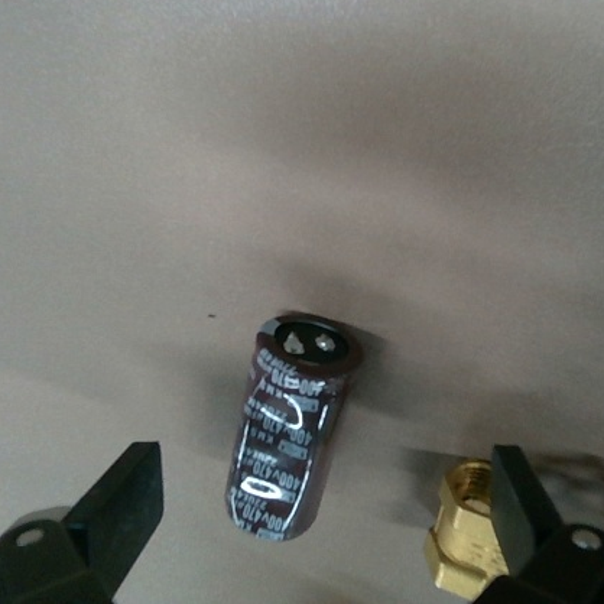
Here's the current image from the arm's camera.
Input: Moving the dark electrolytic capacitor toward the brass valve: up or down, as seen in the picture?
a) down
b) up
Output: a) down
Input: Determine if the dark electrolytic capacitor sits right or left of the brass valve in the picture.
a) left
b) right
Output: a) left
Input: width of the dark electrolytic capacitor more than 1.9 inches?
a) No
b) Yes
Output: a) No
